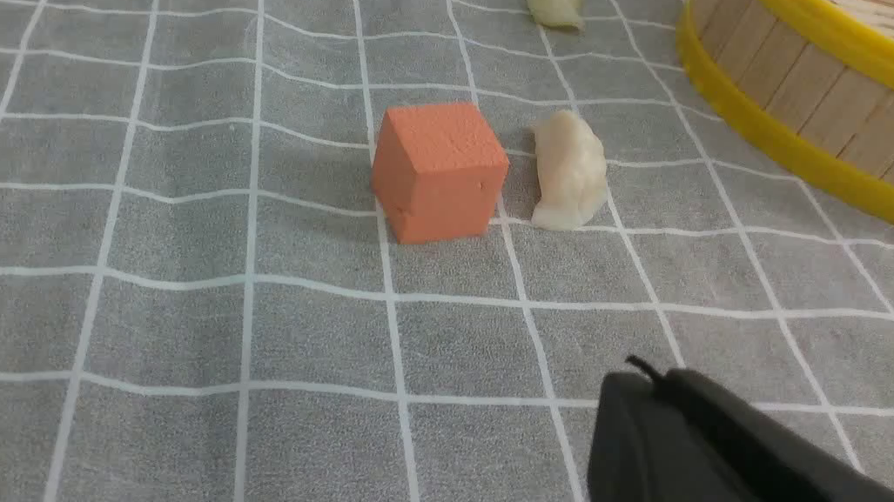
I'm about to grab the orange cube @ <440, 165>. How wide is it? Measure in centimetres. 5.2 centimetres
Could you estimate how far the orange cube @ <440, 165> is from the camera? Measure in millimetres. 267 millimetres
